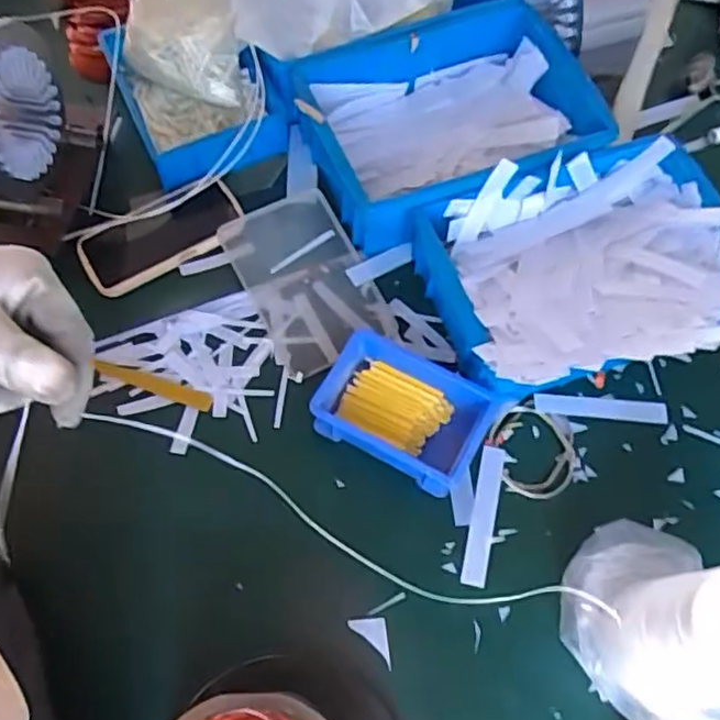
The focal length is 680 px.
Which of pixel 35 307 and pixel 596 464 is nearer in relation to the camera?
pixel 35 307

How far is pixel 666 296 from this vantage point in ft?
2.07

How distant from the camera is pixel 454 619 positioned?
57.9 centimetres

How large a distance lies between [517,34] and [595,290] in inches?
13.62

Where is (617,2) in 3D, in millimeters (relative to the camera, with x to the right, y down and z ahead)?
(254, -352, 741)

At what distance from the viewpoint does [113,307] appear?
70.3 cm

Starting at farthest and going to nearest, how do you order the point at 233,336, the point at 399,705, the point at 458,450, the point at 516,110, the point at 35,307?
the point at 516,110
the point at 233,336
the point at 458,450
the point at 399,705
the point at 35,307

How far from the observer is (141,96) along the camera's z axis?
0.79 m

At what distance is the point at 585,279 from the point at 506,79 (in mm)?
275

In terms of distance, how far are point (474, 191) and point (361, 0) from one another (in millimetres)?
227

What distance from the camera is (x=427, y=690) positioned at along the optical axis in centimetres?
55.9

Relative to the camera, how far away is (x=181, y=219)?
2.450 feet

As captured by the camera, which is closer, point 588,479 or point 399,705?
point 399,705

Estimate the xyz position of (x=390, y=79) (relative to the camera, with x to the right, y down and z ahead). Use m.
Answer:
(0.032, -0.307, 0.793)

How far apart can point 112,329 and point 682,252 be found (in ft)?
1.83

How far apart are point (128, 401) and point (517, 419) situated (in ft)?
1.24

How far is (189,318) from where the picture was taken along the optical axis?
0.69m

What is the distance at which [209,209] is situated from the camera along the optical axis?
750mm

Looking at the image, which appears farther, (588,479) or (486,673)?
(588,479)

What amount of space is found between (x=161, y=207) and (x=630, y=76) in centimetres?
57.4

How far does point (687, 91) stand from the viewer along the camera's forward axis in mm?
860

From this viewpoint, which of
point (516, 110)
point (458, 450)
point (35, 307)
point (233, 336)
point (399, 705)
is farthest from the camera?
point (516, 110)

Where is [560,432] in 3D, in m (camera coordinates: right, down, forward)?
(0.190, 0.071, 0.666)
